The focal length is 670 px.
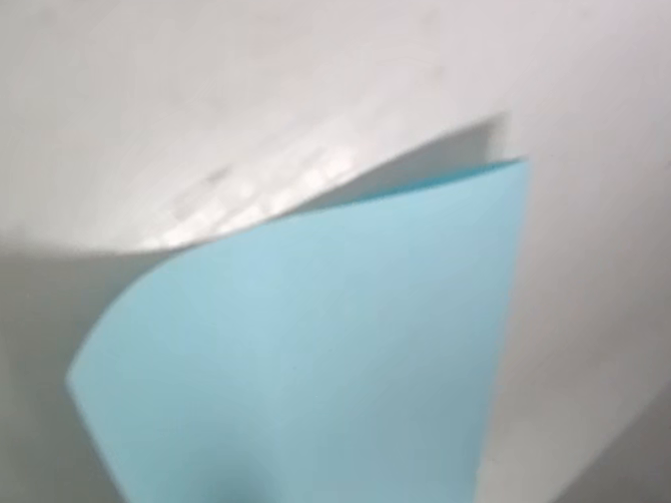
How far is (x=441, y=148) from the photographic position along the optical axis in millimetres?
76

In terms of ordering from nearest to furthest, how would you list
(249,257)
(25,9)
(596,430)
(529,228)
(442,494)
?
1. (25,9)
2. (249,257)
3. (529,228)
4. (442,494)
5. (596,430)

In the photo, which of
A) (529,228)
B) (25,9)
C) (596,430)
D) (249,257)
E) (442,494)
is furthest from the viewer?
(596,430)

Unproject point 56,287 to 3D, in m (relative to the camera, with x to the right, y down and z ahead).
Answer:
(-0.026, 0.003, 0.060)

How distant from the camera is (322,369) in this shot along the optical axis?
0.082m

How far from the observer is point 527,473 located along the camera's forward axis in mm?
124

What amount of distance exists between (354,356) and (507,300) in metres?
0.024

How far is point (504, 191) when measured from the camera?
84 millimetres

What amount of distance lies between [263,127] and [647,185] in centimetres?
6.4

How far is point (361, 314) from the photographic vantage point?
0.081 metres

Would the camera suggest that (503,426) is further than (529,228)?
Yes

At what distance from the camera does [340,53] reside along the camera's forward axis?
63 millimetres

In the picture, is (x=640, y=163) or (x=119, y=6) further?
(x=640, y=163)

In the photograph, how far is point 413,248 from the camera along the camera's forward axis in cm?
8.0

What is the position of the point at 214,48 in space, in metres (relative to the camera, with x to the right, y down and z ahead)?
(-0.011, -0.016, 0.056)

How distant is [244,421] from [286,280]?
0.062 feet

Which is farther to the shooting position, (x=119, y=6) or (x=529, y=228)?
(x=529, y=228)

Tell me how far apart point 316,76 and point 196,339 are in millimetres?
29

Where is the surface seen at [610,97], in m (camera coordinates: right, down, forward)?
(0.034, -0.018, 0.087)

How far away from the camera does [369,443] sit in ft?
0.312

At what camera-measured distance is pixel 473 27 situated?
0.070 m

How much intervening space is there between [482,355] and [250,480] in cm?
3.7
